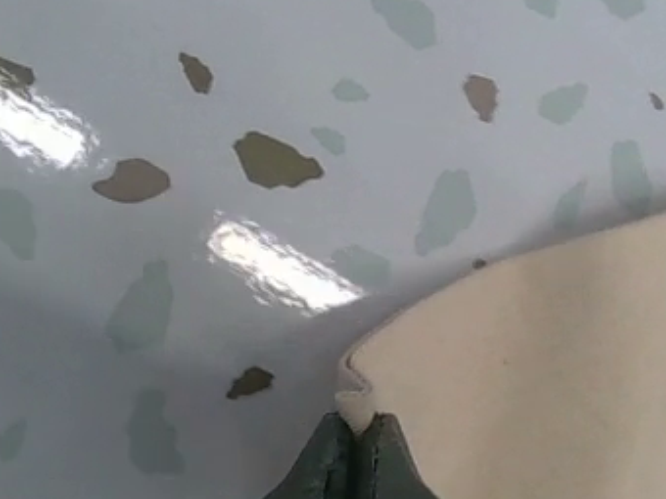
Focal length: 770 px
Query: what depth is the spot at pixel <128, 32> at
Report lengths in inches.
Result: about 6.2 inches
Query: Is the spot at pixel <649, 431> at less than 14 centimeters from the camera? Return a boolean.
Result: false
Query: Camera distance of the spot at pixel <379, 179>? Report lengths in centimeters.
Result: about 17.3 centimeters
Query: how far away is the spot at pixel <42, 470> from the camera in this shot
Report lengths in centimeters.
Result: about 15.4 centimeters
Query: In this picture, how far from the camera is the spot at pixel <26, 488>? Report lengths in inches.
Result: about 6.0 inches
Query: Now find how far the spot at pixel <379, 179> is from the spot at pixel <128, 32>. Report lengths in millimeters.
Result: about 59 millimeters
